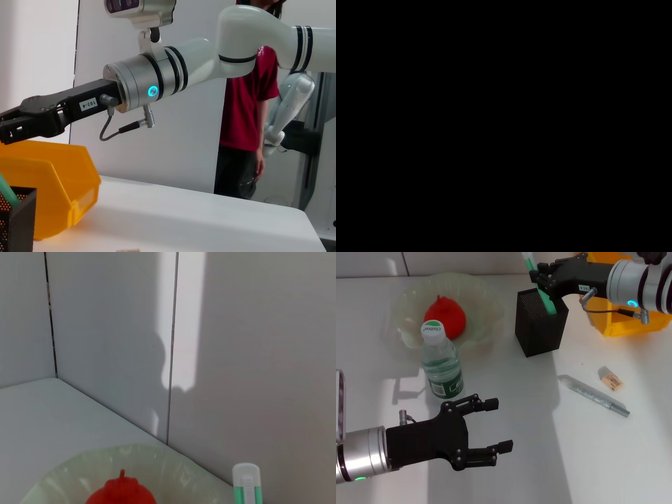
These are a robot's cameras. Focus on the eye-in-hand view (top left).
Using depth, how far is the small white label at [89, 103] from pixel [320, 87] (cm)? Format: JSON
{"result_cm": 189.8}
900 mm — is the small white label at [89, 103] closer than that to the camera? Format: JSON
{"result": true}
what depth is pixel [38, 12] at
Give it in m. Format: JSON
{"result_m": 0.693}
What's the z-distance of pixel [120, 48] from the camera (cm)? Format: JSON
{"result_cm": 84.4}
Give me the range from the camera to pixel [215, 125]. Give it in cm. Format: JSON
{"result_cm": 82.4}
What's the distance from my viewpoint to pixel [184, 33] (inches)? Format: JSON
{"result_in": 32.1}
